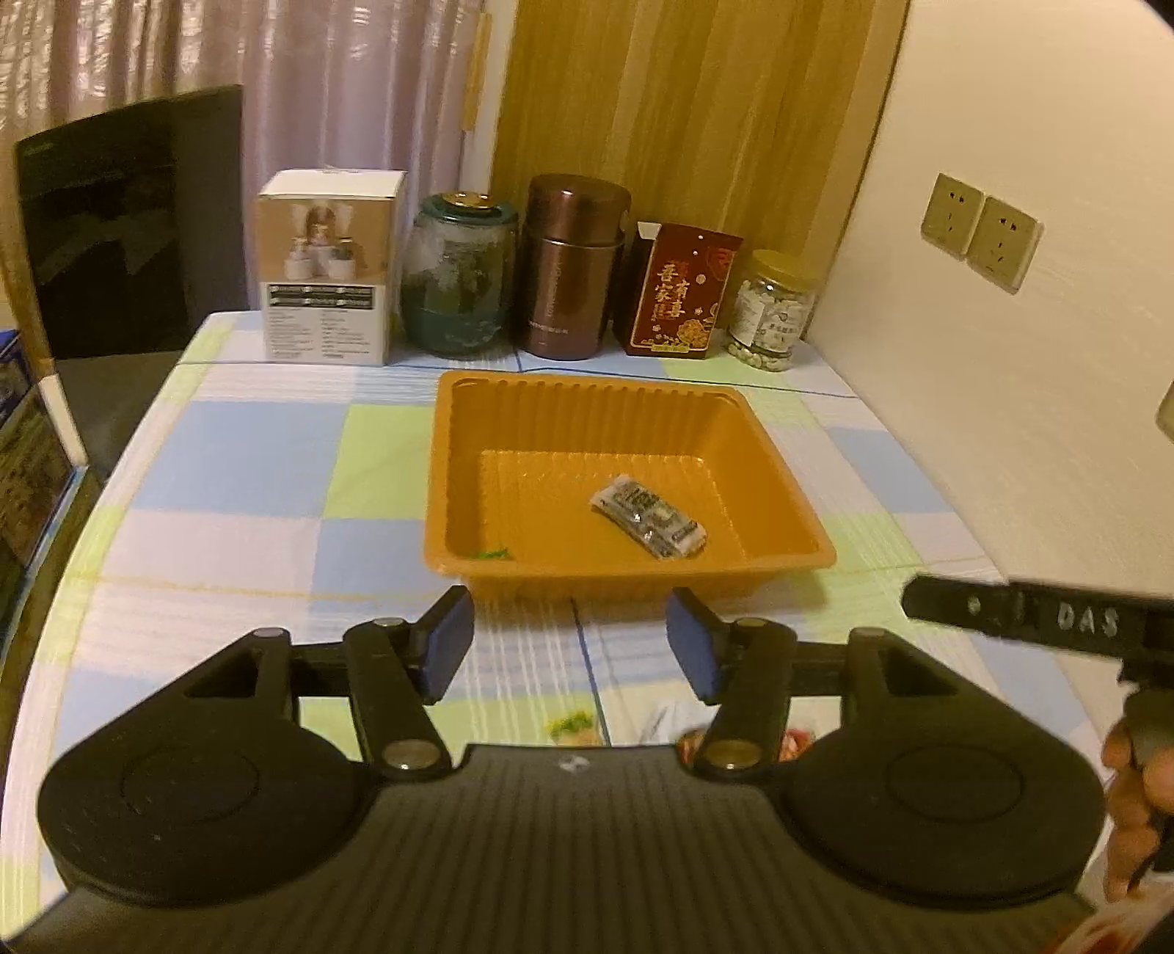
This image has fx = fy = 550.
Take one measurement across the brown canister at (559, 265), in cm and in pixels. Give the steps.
Physical size: about 10.5 cm
Endpoints: (519, 259), (615, 275)
Apparent size = sqrt((615 - 519)^2 + (275 - 259)^2) = 97 px
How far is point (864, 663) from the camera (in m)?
0.08
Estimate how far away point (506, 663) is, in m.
0.32
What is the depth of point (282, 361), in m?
0.51
